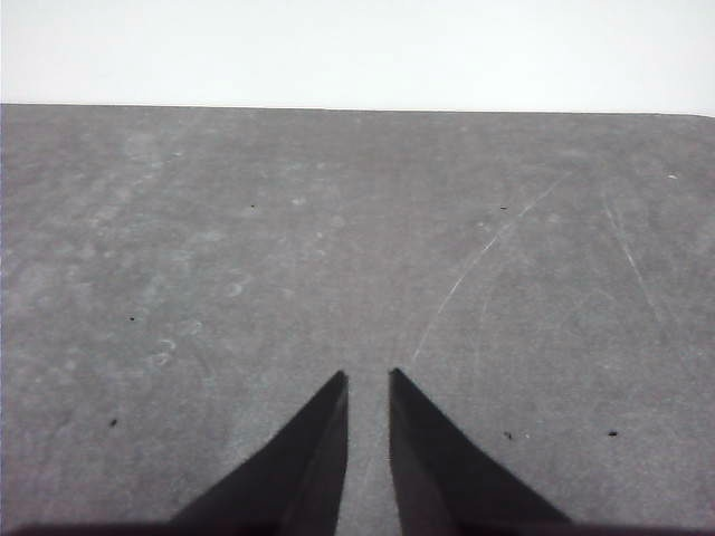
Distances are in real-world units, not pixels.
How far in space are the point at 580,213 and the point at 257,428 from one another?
1.124ft

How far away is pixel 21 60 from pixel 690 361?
0.786 metres

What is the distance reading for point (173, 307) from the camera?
12.87 inches

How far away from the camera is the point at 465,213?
447mm

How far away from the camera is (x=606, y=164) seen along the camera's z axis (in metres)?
0.549

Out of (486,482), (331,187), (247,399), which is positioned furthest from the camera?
(331,187)

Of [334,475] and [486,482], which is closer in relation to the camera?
[486,482]

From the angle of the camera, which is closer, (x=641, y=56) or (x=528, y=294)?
(x=528, y=294)

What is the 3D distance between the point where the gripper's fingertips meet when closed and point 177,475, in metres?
0.150

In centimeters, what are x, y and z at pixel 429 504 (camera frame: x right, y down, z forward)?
(1.0, 3.7, 7.9)

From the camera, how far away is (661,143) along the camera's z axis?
613 mm

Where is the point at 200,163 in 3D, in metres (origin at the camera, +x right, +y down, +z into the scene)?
(-0.172, -0.107, 0.524)

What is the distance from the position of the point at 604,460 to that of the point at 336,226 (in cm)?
26.2

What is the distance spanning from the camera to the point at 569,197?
18.95 inches

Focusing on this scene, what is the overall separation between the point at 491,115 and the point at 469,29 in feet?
0.371

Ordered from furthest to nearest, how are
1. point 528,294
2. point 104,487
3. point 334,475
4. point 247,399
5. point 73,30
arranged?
point 73,30 → point 528,294 → point 247,399 → point 104,487 → point 334,475

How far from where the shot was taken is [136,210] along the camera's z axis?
0.434m

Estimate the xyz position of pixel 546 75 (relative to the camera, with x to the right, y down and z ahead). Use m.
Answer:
(0.233, -0.248, 0.655)

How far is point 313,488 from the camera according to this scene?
0.082 meters

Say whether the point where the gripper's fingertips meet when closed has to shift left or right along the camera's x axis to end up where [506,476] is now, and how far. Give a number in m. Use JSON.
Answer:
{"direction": "right", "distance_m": 0.020}

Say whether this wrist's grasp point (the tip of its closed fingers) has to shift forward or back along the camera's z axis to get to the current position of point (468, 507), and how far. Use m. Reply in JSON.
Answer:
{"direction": "back", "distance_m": 0.054}

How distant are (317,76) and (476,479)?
648mm

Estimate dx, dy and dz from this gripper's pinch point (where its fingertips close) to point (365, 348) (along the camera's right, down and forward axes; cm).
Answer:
(-0.1, 2.0, 17.7)

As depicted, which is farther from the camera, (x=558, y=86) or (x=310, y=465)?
(x=558, y=86)

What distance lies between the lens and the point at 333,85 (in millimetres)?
661

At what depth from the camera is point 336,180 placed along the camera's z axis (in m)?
0.499

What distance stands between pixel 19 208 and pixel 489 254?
1.299 ft
